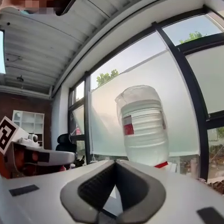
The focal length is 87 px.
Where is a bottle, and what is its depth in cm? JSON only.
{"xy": [144, 126], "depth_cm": 39.7}
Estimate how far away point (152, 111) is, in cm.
40.7
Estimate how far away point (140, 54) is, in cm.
108.7
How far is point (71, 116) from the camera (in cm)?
230.8
